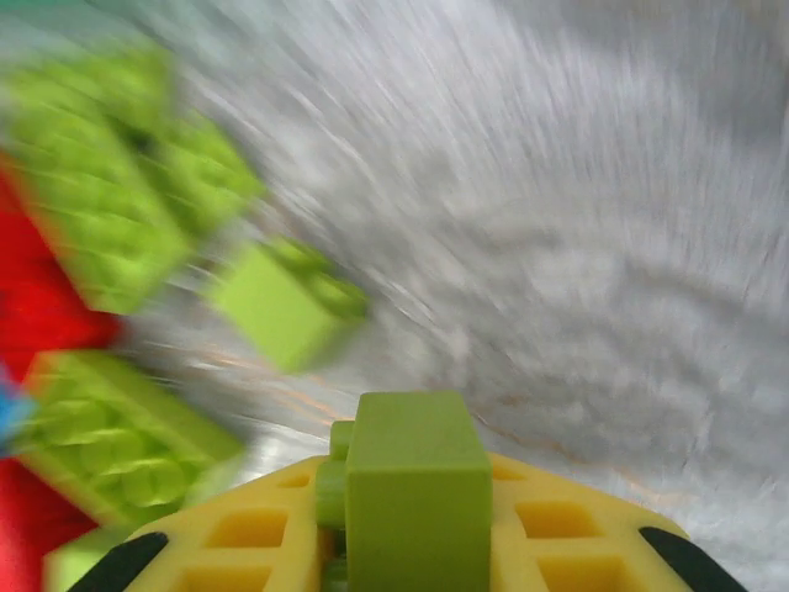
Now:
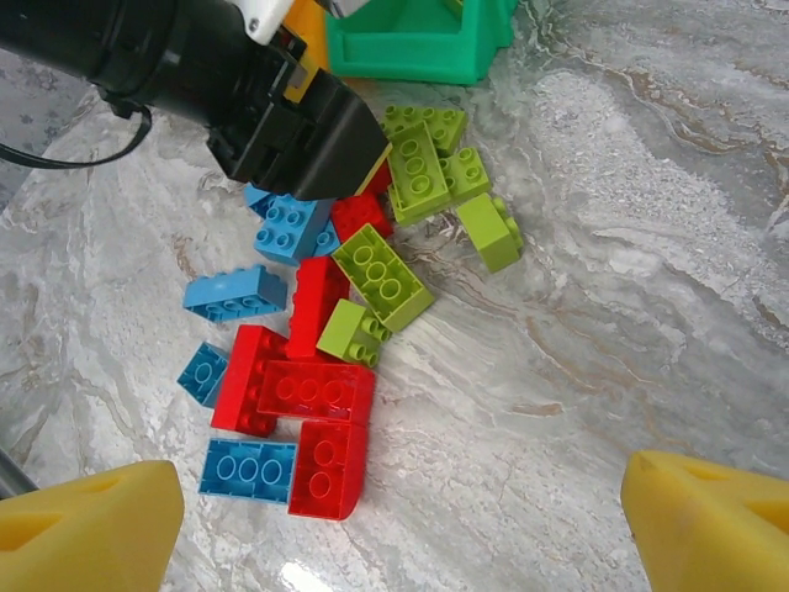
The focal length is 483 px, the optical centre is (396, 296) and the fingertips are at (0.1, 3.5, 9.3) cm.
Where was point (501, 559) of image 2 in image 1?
out of view
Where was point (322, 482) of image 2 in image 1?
out of view
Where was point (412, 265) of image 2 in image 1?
[185, 385]
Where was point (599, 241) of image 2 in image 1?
[501, 249]
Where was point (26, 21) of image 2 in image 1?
out of view
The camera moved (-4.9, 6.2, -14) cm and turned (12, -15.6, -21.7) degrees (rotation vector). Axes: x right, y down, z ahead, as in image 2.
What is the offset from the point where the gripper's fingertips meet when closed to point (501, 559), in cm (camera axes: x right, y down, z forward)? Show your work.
Match in image 1: out of view, so can't triangulate
Depth ≈ 22.3 cm
Right of the camera ≈ 4.9 cm
Down from the camera ≈ 12.3 cm
From the fingertips = (right, down, depth) - fingertips = (4.9, 12.3, 22.3) - (0.1, 3.5, 9.3) = (4.8, 8.8, 13.0) cm
Would the fingertips close on that exact spot? no
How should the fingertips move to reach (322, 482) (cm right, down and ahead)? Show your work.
Match in image 1: out of view, so can't triangulate
Depth ≈ 25.4 cm
Right of the camera = (x - centre x) × depth / focal length = (322 - 396) × 25.4 / 483 = -3.9 cm
Down from the camera = (y - centre y) × depth / focal length = (482 - 296) × 25.4 / 483 = 9.8 cm
From the fingertips = (right, down, depth) - fingertips = (-3.9, 9.8, 25.4) - (0.1, 3.5, 9.3) = (-4.0, 6.3, 16.1) cm
Would the fingertips close on that exact spot? no
